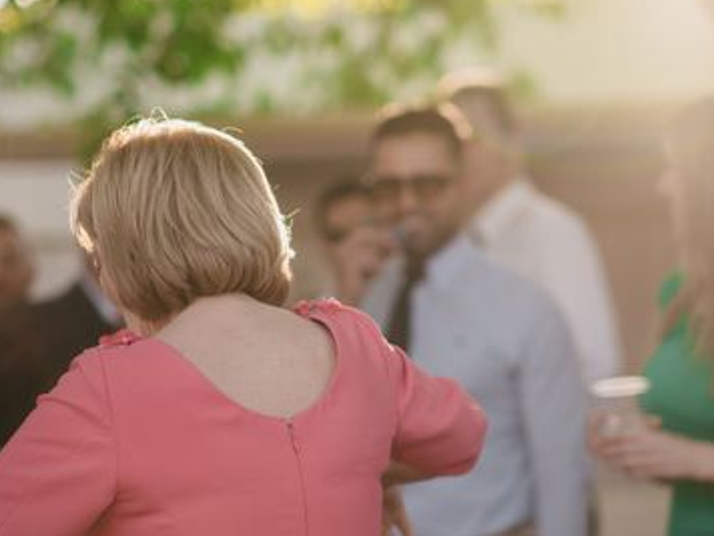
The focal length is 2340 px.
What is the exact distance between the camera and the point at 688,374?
526 cm

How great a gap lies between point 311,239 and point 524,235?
34.2 ft

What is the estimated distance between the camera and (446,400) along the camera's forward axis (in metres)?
3.91

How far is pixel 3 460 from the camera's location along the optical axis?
11.4 ft

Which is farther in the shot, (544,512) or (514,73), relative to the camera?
(514,73)

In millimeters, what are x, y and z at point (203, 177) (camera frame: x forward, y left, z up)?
(3611, 236, 139)

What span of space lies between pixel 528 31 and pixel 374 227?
49.0ft

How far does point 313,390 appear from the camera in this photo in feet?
11.9

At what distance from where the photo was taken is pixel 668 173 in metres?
5.36

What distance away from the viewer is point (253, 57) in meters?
19.5

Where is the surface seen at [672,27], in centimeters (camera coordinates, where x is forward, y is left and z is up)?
(2056, -278, 212)

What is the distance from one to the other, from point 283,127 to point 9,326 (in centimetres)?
1069

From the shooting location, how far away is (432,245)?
642 cm

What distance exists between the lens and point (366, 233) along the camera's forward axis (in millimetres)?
6733

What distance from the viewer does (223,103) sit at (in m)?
18.8

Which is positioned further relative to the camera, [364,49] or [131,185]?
[364,49]

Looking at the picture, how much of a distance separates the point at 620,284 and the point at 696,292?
13.9m

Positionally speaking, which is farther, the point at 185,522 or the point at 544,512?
the point at 544,512

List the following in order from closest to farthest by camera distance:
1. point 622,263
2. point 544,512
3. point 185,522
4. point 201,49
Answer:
point 185,522
point 544,512
point 201,49
point 622,263

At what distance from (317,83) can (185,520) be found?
47.0ft

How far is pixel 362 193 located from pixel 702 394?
116 inches

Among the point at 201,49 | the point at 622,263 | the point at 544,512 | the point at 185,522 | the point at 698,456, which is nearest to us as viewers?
the point at 185,522

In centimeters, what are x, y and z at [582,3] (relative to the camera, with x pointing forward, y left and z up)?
(1887, -182, 214)
